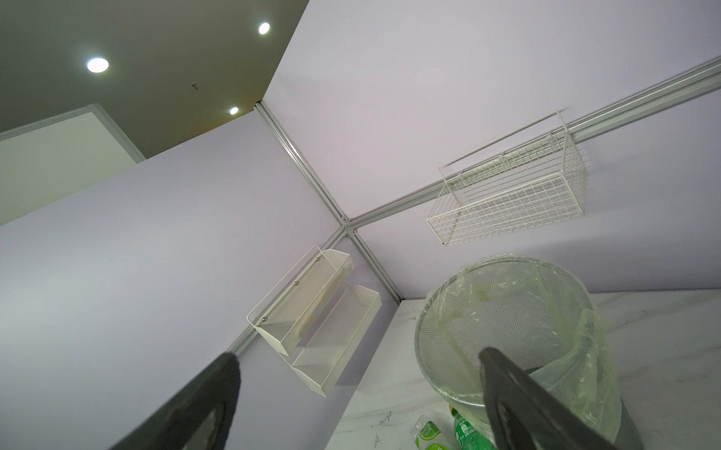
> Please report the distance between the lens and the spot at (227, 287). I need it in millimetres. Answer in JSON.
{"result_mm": 762}
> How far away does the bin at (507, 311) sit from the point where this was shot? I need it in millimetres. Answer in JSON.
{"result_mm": 511}
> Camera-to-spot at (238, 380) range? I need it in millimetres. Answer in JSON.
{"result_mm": 97}
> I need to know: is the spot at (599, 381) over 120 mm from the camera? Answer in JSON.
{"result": true}
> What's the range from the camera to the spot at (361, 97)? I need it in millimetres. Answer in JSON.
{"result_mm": 688}
